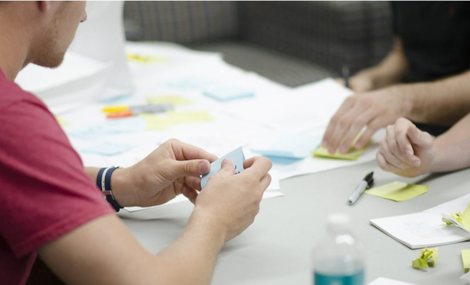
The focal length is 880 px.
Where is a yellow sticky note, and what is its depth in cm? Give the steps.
Location: (397, 191)
Edges: (364, 192), (427, 190)
Size in the image = sqrt((427 - 364)^2 + (192 - 190)^2) = 63 px
Physical size: about 9.6 cm
Depth = focal length * physical size / size in the image = 880 * 9.6 / 63 = 134.1 cm
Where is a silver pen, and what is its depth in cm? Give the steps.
Location: (361, 188)
Edges: (349, 203), (373, 171)
Size in the image = sqrt((373 - 349)^2 + (203 - 171)^2) = 40 px
Physical size: about 6.1 cm
Depth = focal length * physical size / size in the image = 880 * 6.1 / 40 = 134.2 cm
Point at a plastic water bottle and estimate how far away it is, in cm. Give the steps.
Location: (338, 254)
Edges: (338, 284), (339, 213)
Size in the image = sqrt((339 - 338)^2 + (284 - 213)^2) = 71 px
Physical size: about 8.1 cm
Depth = focal length * physical size / size in the image = 880 * 8.1 / 71 = 100.4 cm
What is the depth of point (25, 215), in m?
1.017
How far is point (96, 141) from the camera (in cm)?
157.4
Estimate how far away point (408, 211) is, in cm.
126.8
